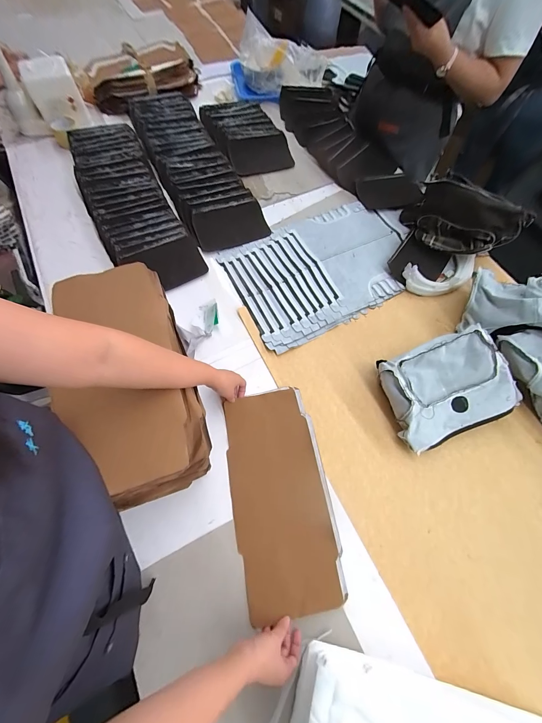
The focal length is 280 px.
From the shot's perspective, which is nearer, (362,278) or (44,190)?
(362,278)

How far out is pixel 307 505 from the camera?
59.3 cm

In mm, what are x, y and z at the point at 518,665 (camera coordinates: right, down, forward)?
(424, 520, 486)

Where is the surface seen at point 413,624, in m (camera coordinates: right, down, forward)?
(0.253, 0.466, 0.502)

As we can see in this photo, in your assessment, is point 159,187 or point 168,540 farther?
point 159,187

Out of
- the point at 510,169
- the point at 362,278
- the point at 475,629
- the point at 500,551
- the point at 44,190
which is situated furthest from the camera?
the point at 510,169

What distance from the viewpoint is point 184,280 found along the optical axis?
0.799 metres

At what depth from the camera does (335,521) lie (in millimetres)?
587

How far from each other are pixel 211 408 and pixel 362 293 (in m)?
0.517

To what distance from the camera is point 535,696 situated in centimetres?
46.9

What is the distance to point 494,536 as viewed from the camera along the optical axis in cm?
57.3

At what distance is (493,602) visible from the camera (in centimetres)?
52.3

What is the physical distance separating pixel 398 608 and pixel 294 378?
47.9 centimetres

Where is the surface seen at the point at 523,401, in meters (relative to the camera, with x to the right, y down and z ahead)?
(0.603, 0.095, 0.679)

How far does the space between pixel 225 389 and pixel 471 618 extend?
612 mm

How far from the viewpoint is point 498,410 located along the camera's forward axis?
0.623 metres

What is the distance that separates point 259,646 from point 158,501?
0.304 metres

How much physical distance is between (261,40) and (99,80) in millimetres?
597

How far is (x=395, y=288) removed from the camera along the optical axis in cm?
81.0

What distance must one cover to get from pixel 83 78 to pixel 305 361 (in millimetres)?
1267

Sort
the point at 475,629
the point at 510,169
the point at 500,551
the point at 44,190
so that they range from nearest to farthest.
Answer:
the point at 475,629 → the point at 500,551 → the point at 44,190 → the point at 510,169

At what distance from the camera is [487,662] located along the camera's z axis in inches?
19.10

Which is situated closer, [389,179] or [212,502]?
[212,502]
